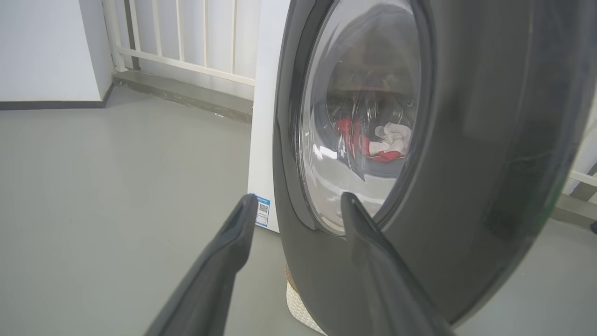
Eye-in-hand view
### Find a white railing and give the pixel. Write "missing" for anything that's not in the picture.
(180, 37)

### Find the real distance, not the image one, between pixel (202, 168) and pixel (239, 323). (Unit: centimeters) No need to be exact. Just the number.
61

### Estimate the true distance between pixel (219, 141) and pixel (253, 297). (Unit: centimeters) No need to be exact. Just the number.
80

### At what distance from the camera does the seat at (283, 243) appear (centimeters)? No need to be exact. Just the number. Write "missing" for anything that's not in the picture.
missing

